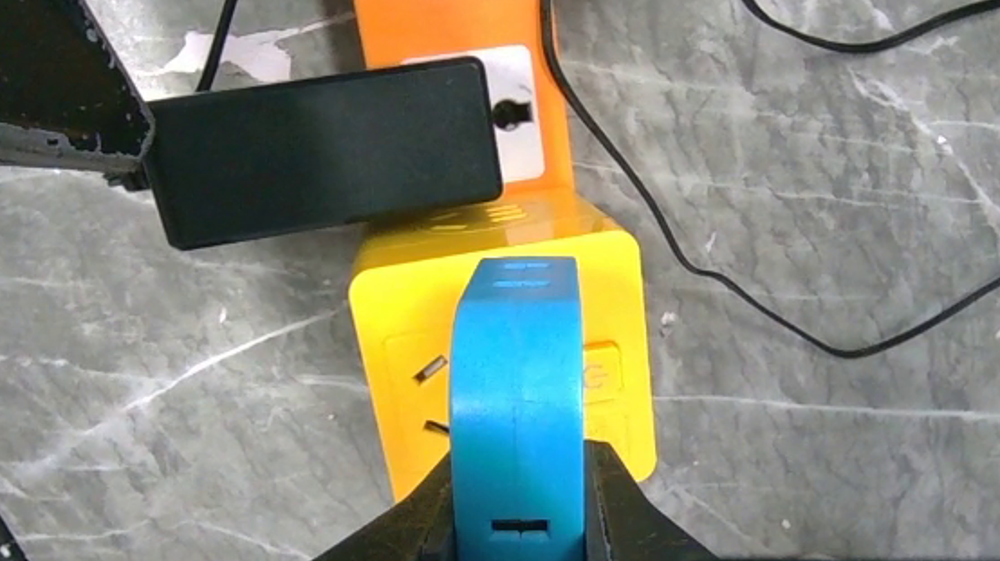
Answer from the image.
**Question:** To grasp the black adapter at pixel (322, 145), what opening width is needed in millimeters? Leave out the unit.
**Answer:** 29

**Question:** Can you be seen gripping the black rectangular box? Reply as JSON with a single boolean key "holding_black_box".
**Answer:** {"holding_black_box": false}

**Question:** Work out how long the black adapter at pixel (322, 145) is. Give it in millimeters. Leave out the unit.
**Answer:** 70

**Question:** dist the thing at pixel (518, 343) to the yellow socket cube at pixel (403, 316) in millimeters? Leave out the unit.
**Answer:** 65

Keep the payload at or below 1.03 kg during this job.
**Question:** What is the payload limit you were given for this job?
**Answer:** 1.03 kg

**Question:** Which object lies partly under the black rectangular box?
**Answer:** the orange piece

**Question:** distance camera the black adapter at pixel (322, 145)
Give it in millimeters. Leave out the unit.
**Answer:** 157

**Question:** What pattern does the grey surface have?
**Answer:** marble-like with white veins

